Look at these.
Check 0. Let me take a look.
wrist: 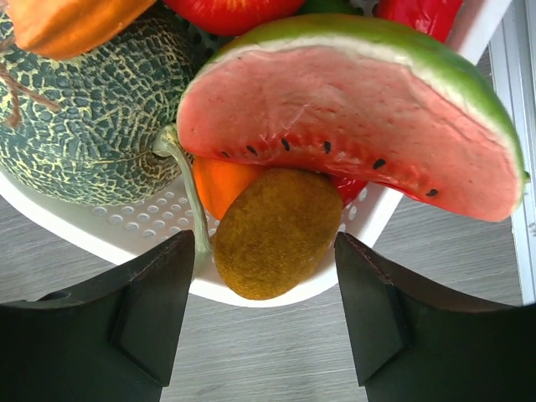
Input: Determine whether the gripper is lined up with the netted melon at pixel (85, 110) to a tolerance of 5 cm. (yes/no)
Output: no
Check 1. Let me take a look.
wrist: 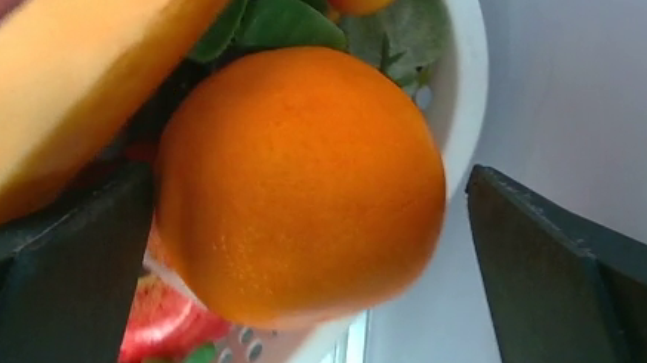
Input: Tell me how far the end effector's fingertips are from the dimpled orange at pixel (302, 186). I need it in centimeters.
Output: 2.5 cm
